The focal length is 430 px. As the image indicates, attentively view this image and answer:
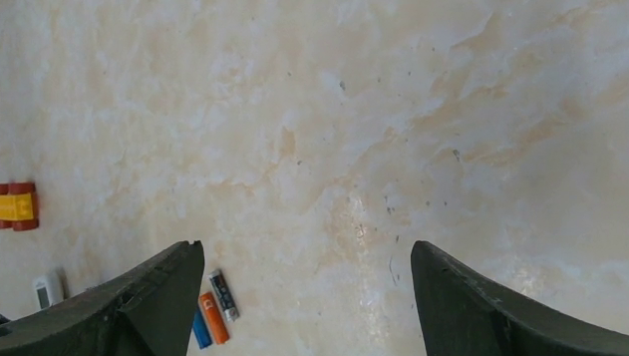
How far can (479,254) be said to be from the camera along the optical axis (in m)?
0.230

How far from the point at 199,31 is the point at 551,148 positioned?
27.0 centimetres

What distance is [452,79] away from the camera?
0.764ft

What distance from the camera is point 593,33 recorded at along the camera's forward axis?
19.4cm

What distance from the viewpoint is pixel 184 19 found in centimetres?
35.8

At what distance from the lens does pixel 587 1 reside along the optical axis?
19.5cm

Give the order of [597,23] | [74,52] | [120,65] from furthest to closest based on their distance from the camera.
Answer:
[74,52]
[120,65]
[597,23]

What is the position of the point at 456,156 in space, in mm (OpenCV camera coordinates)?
(77, -12, 234)

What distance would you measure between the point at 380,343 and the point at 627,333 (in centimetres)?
13.1

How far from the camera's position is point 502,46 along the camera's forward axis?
8.53 inches

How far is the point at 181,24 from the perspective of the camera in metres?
0.361

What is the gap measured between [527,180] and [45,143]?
54.0 cm

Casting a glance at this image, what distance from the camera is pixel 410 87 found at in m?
0.247

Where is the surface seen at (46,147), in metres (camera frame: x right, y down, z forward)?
(-0.329, -0.038, 0.526)

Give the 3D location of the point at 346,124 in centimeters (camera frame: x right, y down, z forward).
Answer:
(2.0, -3.4, 27.3)

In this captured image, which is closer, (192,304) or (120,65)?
(192,304)

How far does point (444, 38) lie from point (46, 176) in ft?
1.663

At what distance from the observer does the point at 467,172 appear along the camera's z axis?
0.757 ft

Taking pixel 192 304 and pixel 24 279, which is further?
pixel 24 279

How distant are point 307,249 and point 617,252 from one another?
17.8 centimetres

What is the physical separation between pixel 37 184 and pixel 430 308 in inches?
22.76

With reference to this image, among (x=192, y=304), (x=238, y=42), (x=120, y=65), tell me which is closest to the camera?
(x=192, y=304)

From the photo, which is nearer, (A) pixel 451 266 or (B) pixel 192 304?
(A) pixel 451 266
